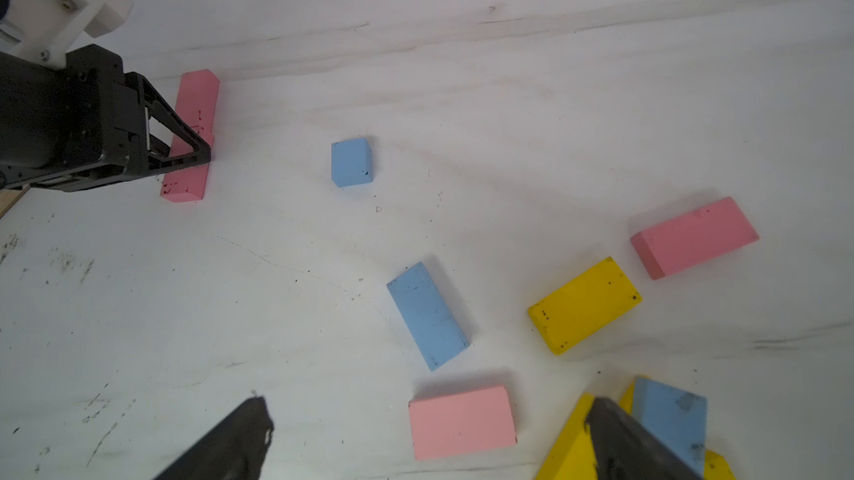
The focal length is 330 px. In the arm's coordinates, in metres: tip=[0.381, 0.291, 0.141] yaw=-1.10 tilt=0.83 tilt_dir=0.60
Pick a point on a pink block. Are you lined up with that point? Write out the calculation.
Pink block: pixel (463, 422)
Spot straight below the gripper: (453, 393)
Gap right in the image ≈ 0.006 m
Gap up in the image ≈ -0.015 m
Image right, in the arm's axes = (cos(yaw), sin(yaw)) = (cos(-1.10), sin(-1.10)) = (0.454, -0.891)
Image up, in the arm's axes = (-sin(yaw), cos(yaw)) = (0.891, 0.454)
Move = gap right × image right + gap up × image up = 0.006 × (0.454, -0.891) + (-0.015) × (0.891, 0.454) = (-0.011, -0.012) m
Goal = tip + move = (0.381, 0.291) + (-0.011, -0.012) = (0.370, 0.279) m
Distance to move = √((-0.011)² + (-0.012)²) = 0.016 m
Lined up (within 0.02 m)? 0.016 < 0.02, so yes
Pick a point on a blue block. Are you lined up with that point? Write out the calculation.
Blue block: pixel (670, 421)
Spot straight below the gripper: (453, 393)
Gap right in the image ≈ 0.111 m
Gap up in the image ≈ -0.009 m
Image right, in the arm's axes = (cos(yaw), sin(yaw)) = (cos(-1.10), sin(-1.10)) = (0.454, -0.891)
Image up, in the arm's axes = (-sin(yaw), cos(yaw)) = (0.891, 0.454)
Move = gap right × image right + gap up × image up = 0.111 × (0.454, -0.891) + (-0.009) × (0.891, 0.454) = (0.042, -0.103) m
Goal = tip + move = (0.381, 0.291) + (0.042, -0.103) = (0.423, 0.188) m
Distance to move = √(0.042² + (-0.103)²) = 0.111 m
Lined up (within 0.02 m)? 0.111 ≥ 0.02, so no
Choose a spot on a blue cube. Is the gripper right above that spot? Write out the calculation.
Blue cube: pixel (350, 162)
Spot straight below the gripper: (453, 393)
Gap right in the image ≈ -0.076 m
Gap up in the image ≈ 0.153 m
Image right, in the arm's axes = (cos(yaw), sin(yaw)) = (cos(-1.10), sin(-1.10)) = (0.454, -0.891)
Image up, in the arm's axes = (-sin(yaw), cos(yaw)) = (0.891, 0.454)
Move = gap right × image right + gap up × image up = -0.076 × (0.454, -0.891) + 0.153 × (0.891, 0.454) = (0.102, 0.137) m
Goal = tip + move = (0.381, 0.291) + (0.102, 0.137) = (0.483, 0.428) m
Distance to move = √(0.102² + 0.137²) = 0.171 m
Lined up (within 0.02 m)? 0.171 ≥ 0.02, so no
